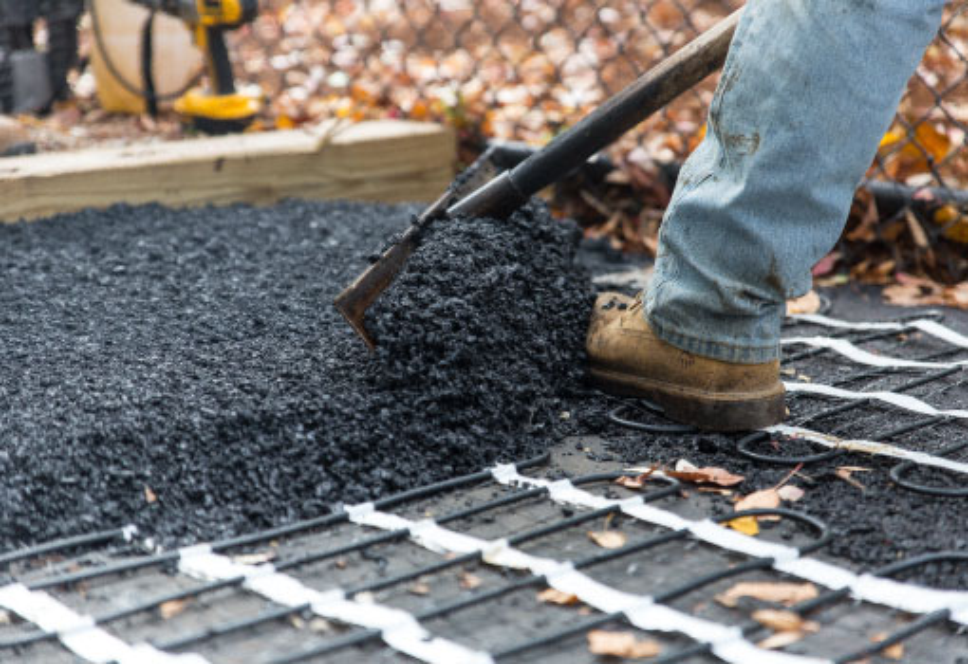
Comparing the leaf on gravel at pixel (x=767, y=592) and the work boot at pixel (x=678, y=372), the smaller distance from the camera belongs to the leaf on gravel.
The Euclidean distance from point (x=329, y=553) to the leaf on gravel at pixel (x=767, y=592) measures 0.5 m.
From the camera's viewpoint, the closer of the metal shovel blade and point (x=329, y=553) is point (x=329, y=553).
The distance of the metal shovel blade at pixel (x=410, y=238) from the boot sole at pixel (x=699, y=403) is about 0.5 m.
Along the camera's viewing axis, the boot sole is 2.3 m out.
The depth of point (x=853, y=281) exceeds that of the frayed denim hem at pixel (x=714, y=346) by 0.8 m.
